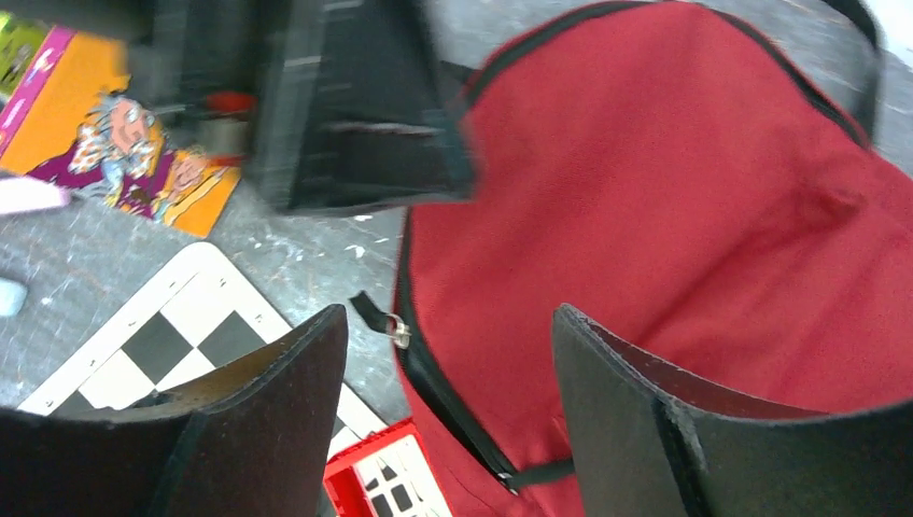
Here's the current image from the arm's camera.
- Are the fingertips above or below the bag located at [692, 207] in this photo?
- Below.
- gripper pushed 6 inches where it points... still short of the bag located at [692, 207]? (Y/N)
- N.
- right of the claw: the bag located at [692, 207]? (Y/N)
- Y.
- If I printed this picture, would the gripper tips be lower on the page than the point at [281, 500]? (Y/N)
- N.
